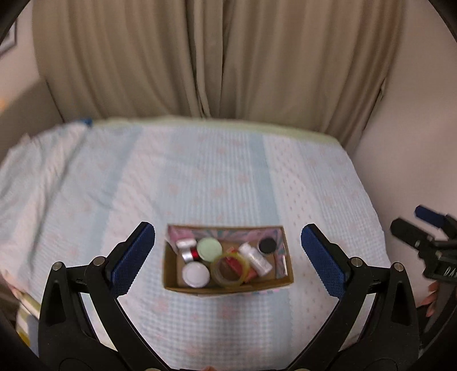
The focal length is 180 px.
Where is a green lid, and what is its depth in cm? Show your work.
Location: (210, 249)
Opposite edges: (200, 239), (217, 258)
Size in pixels = √((217 − 200)² + (258 − 239)²) = 25 px
Real size ≈ 6.9 cm
Depth = focal length × real size / size in pixels = 180 × 6.9 / 25 = 49.7 cm
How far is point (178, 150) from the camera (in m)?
0.716
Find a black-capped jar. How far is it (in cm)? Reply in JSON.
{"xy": [268, 245], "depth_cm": 47.3}
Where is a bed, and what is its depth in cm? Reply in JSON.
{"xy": [199, 177], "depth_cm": 64.9}
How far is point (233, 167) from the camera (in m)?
0.694
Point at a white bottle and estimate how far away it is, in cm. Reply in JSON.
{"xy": [255, 258], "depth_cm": 44.3}
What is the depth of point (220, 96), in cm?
84.7
